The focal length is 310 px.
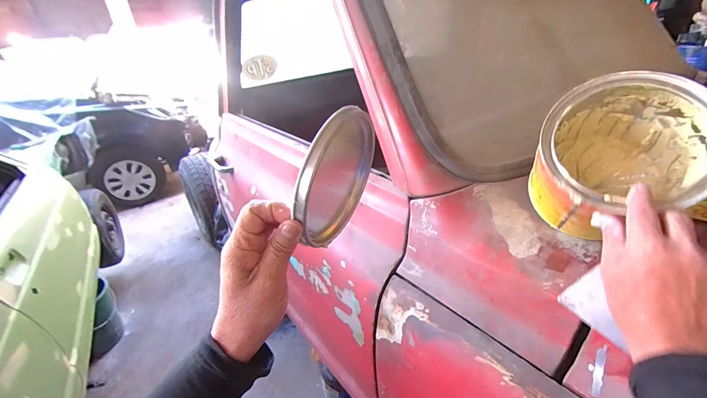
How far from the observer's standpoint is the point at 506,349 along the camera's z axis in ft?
1.425

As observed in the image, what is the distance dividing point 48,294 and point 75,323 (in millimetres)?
144

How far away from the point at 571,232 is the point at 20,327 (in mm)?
1315

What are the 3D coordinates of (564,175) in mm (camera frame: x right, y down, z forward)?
(233, -26, 347)

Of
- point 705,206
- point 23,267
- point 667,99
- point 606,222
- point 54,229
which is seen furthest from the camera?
point 54,229

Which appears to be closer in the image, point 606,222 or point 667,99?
point 606,222

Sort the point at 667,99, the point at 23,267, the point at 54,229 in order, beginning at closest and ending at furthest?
1. the point at 667,99
2. the point at 23,267
3. the point at 54,229

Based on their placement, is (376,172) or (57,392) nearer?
(376,172)

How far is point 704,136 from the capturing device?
0.340 m

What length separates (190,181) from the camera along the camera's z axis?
7.635ft

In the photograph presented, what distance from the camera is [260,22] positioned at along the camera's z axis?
4.345ft

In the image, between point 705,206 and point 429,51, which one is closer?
point 705,206

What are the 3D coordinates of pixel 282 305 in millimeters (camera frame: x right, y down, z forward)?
(-61, 90, 267)

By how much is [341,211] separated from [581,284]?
27.1cm

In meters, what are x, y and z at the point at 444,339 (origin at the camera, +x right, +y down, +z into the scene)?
(0.141, 0.217, 0.484)

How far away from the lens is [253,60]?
54.85 inches

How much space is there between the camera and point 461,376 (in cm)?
46.0

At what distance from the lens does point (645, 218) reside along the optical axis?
27.8 centimetres

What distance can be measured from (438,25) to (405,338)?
61.0 cm

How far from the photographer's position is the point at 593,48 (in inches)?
32.21

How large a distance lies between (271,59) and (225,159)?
1.943 feet

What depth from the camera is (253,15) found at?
50.28 inches

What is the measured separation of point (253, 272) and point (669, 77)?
455 millimetres
